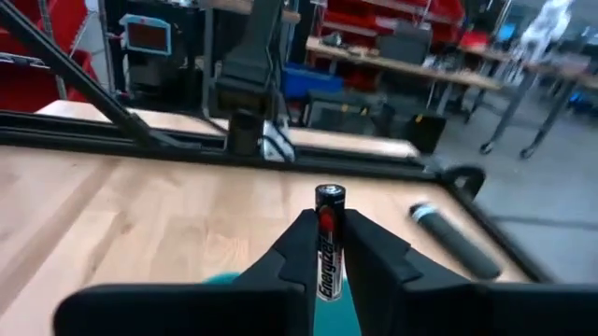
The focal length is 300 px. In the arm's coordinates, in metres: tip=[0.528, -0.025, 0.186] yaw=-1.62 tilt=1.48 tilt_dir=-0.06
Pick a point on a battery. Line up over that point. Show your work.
Battery: pixel (329, 232)
Going straight down, the gripper lands at: (330, 221)
Gap right in the image ≈ -0.001 m
Gap up in the image ≈ -0.007 m
Image right, in the arm's axes = (cos(yaw), sin(yaw)) = (cos(-1.62), sin(-1.62)) = (-0.049, -0.999)
Image up, in the arm's axes = (-sin(yaw), cos(yaw)) = (0.999, -0.049)
Move = gap right × image right + gap up × image up = -0.001 × (-0.049, -0.999) + (-0.007) × (0.999, -0.049) = (-0.007, 0.001) m
Target = tip + move = (0.528, -0.025) + (-0.007, 0.001) = (0.521, -0.024) m
Length of the move = √((-0.007)² + 0.001²) = 0.007 m
Lined up already (within 0.02 m)? 0.007 < 0.02, so yes
